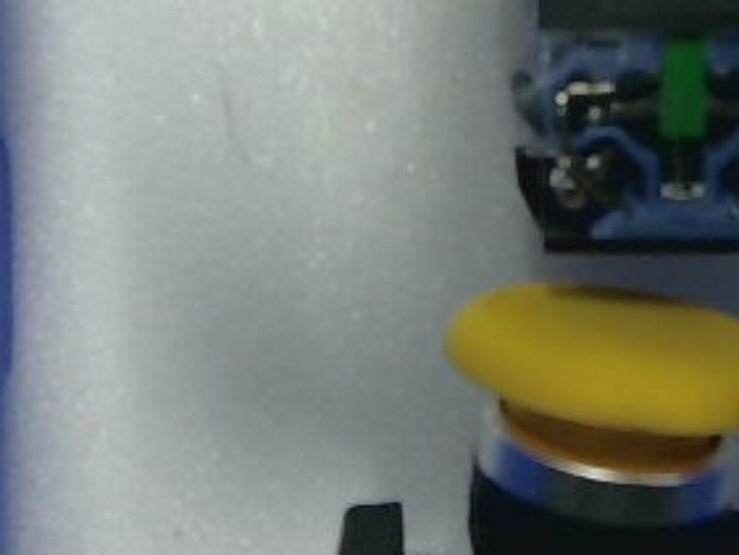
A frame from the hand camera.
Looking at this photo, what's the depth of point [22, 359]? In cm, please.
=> 17.7 centimetres
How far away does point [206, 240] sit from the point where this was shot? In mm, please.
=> 170 millimetres
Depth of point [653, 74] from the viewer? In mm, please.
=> 130 millimetres
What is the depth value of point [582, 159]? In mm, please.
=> 134 millimetres
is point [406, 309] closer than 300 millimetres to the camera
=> yes
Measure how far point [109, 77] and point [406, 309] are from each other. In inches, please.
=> 2.0 inches
